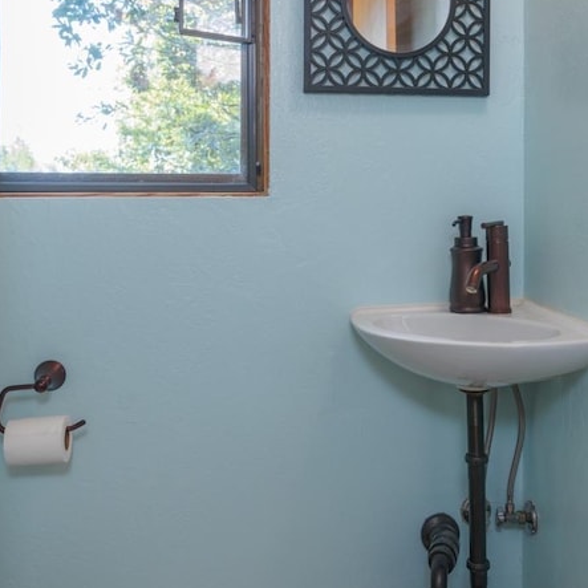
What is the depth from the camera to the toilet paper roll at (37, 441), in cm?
153.4
